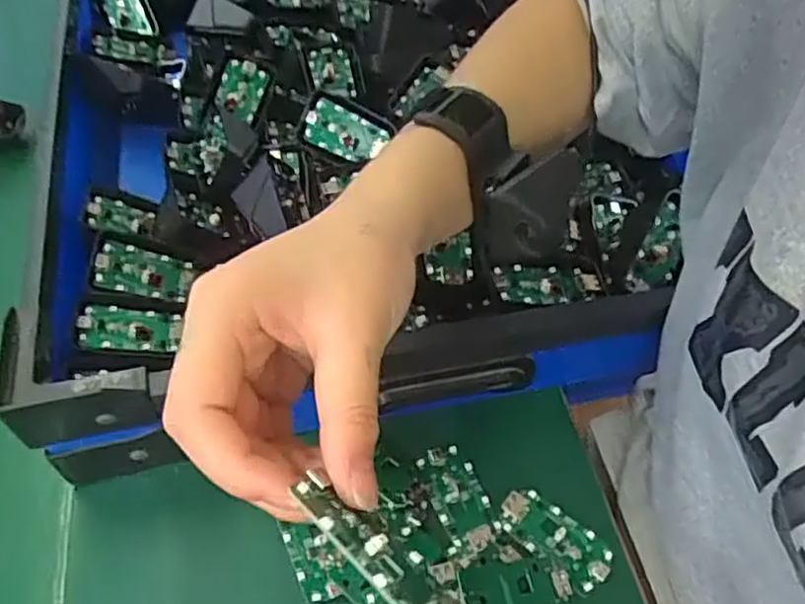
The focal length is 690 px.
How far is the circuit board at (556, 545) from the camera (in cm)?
38.2
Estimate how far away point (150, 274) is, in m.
0.440
